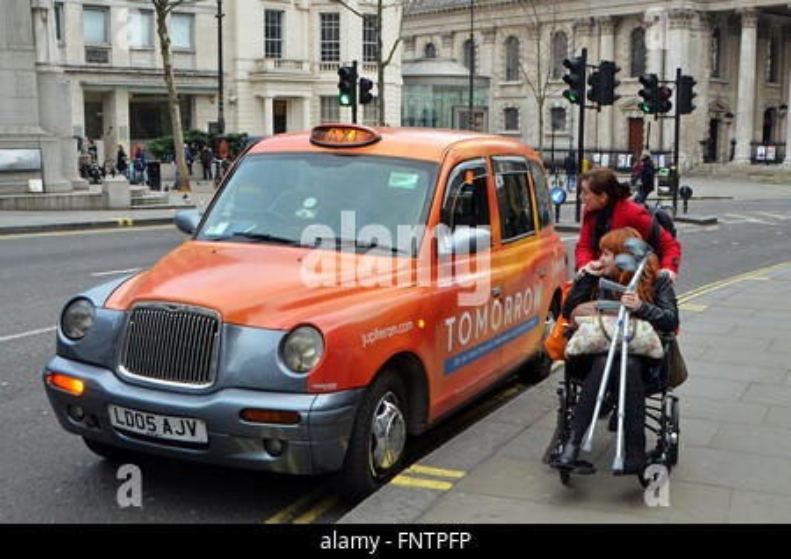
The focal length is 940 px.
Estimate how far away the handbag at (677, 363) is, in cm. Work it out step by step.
Opposite edges: (674, 336), (674, 388)
True span ≈ 27.8 cm
Span in pixels = 388 - 336 = 52 px
Depth = focal length × true span / span in pixels = 940 × 27.8 / 52 = 502.5 cm
